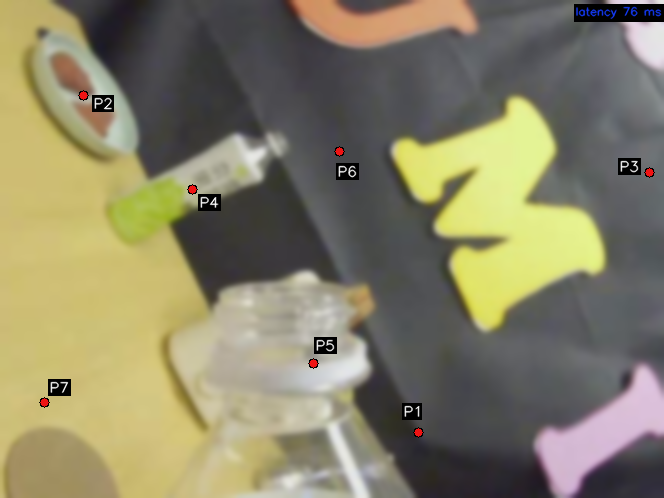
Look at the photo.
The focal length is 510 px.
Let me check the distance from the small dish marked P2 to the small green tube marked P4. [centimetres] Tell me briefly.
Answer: 24.2 cm
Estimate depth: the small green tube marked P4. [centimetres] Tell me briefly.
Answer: About 50.8 cm.
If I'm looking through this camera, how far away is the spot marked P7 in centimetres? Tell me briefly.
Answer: 30.2 cm from the camera.
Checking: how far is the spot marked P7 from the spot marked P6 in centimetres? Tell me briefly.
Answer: approx 56.3 cm
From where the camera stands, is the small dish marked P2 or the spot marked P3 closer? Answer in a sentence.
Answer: The small dish marked P2 is nearer the lens.
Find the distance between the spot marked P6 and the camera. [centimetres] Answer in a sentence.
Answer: It's about 73.5 cm away.
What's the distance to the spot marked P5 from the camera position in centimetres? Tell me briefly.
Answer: Close to 9.6 cm.
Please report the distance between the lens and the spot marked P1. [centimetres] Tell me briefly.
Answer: About 74.1 cm.
